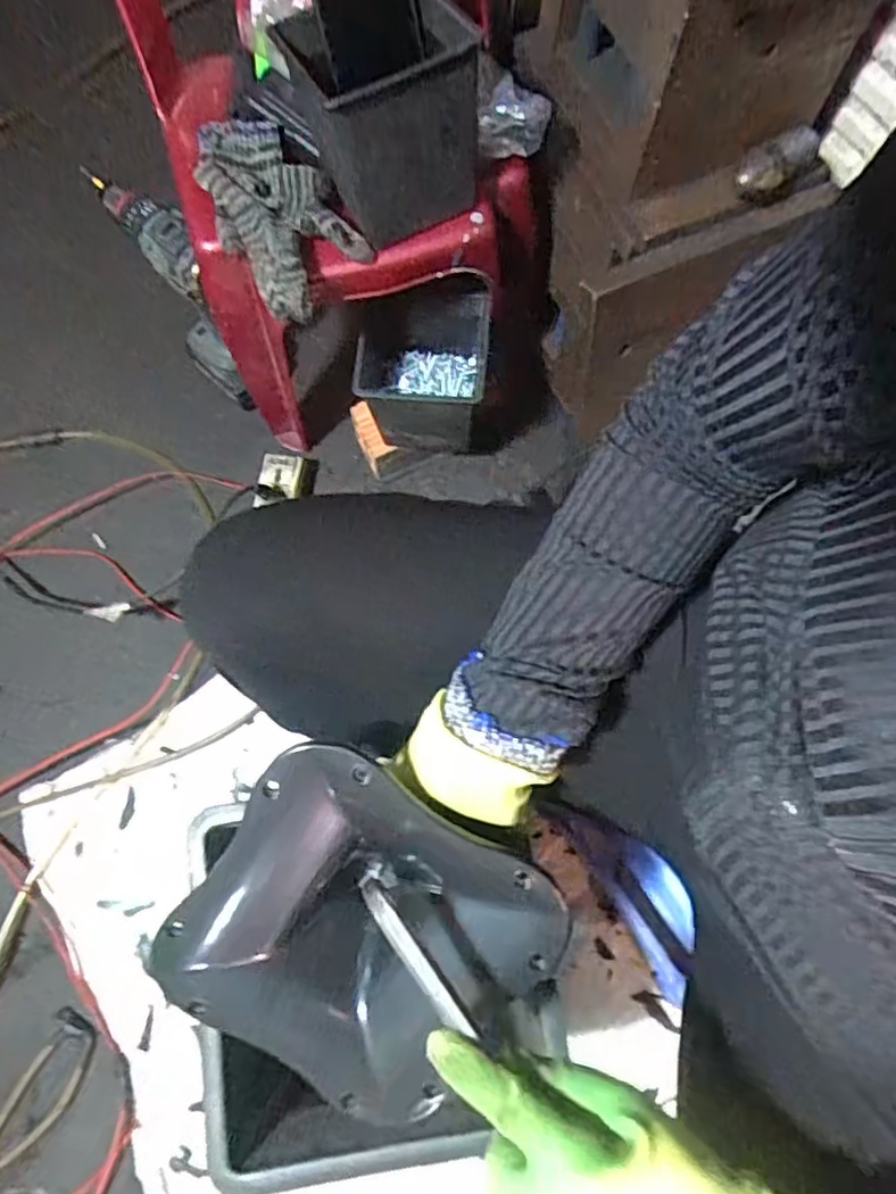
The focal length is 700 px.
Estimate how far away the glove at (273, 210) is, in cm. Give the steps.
Edges: (197, 146), (315, 307)
Real span ≈ 17.0 cm
Span in pixels = √((315 − 197)² + (307 − 146)²) = 200 px
Depth = focal length × real span ÷ span in pixels = 700 × 17.0 ÷ 200 = 59.5 cm
